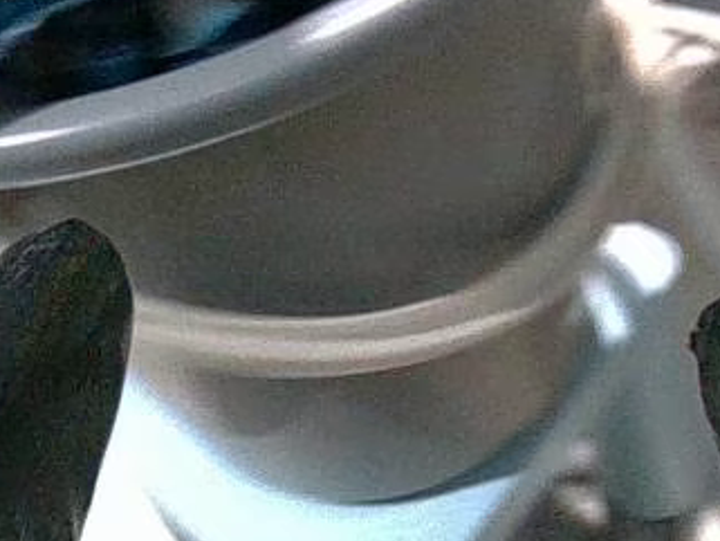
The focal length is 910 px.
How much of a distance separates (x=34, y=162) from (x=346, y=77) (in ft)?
0.237

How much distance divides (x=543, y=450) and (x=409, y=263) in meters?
0.247

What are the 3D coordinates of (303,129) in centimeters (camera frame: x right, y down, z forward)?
(-1.3, -3.3, 21.7)

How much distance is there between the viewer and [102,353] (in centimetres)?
8.9

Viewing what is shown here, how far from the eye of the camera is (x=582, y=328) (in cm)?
50.3

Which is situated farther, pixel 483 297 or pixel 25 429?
pixel 483 297

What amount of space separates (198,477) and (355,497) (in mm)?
104

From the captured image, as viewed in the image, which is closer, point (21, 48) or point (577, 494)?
point (21, 48)

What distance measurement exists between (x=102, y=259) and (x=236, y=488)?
0.437 meters

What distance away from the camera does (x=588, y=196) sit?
1.062 feet

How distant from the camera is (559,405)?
485mm

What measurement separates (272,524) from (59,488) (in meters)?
0.431

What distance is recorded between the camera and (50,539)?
76mm

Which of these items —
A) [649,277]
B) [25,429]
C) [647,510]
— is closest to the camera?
[25,429]

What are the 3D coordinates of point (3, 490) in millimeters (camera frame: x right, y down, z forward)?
(-26, 16, 66)

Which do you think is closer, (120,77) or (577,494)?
(120,77)

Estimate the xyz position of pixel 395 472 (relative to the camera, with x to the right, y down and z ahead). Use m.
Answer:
(0.018, 0.101, 0.450)

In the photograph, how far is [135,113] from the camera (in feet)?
0.640

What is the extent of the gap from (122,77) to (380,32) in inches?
2.50

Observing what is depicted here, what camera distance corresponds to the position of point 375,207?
0.247m

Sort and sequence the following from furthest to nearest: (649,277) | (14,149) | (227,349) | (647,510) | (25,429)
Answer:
1. (647,510)
2. (649,277)
3. (227,349)
4. (14,149)
5. (25,429)

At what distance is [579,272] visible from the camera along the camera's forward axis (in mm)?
323

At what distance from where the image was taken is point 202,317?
25.5cm
